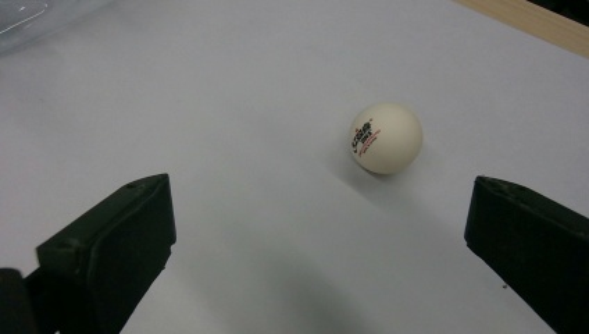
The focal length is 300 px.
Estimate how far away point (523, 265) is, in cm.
7.3
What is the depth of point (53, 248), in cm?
5.3
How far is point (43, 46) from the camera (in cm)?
22.4
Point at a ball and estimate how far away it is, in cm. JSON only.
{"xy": [385, 139], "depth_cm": 15.2}
